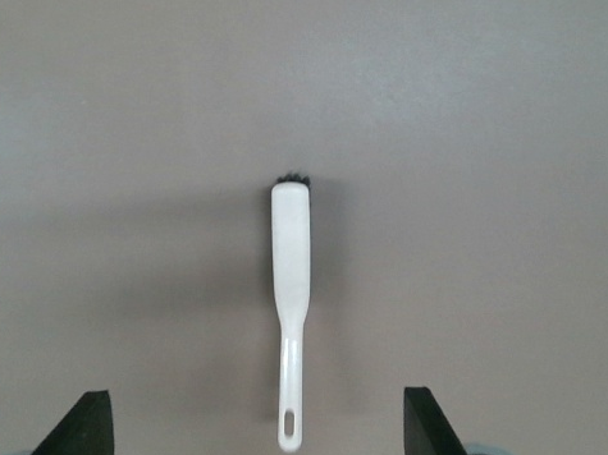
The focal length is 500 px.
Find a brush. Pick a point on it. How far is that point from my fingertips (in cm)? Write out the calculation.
Where the fingertips would meet: at (258, 396), depth ≈ 16.4 cm
Brush: at (291, 303), depth ≈ 53.5 cm
Ahead = object depth - fingertip depth = 53.5 - 16.4 = 37.1 cm
Right of the fingertips ≈ 1.1 cm
Down from the fingertips ≈ 3.4 cm
Straight-line distance = √(ahead² + right² + down²) = √(37.1² + 1.1² + 3.4²) = 37.3 cm
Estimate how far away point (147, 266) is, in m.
0.577
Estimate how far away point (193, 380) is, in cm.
60.1
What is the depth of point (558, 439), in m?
0.583
